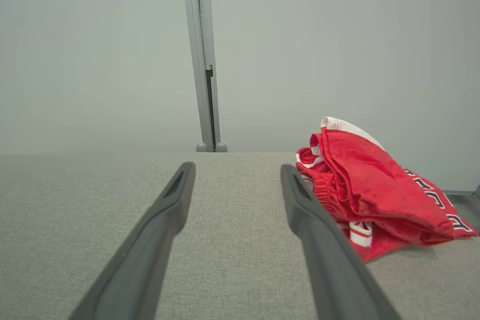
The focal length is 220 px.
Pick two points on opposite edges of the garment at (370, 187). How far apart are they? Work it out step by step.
Physical size ≈ 17.7 cm
Edges: (321, 128), (418, 245)
Size in pixels = sqrt((418 - 321)^2 + (245 - 128)^2) = 152 px
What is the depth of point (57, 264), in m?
0.237
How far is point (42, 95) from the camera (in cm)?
72.2
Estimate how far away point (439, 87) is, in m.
0.628
